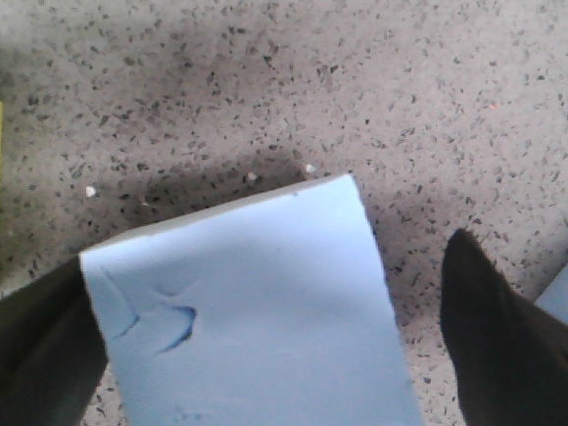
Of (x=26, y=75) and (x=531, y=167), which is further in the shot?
(x=531, y=167)

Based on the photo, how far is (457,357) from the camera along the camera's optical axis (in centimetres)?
9.7

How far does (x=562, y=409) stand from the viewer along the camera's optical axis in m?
0.068

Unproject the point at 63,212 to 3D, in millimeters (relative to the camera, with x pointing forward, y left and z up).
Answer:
(153, 69, 0)

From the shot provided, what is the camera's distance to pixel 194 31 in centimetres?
15.6

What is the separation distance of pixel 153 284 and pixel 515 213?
134mm

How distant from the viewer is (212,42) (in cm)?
15.7

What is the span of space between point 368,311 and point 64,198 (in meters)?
0.103

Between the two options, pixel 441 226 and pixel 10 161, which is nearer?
pixel 10 161

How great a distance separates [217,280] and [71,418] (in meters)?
0.035

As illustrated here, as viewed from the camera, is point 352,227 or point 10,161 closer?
point 352,227

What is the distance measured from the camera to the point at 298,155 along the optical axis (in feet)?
0.533

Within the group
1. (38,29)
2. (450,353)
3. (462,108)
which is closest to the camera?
(450,353)

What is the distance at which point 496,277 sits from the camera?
86 mm

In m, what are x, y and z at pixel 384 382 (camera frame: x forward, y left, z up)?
(0.107, -0.022, -0.037)

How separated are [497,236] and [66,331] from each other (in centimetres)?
14.6

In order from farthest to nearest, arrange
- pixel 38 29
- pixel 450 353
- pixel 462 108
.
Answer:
pixel 462 108 → pixel 38 29 → pixel 450 353

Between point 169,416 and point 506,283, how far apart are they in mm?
71

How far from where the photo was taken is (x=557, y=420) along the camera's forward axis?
0.069 meters

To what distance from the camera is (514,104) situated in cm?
17.2

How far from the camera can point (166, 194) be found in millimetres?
157

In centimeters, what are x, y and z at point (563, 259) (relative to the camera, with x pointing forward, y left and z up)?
(17.7, -10.2, -1.7)

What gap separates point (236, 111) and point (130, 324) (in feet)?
0.274
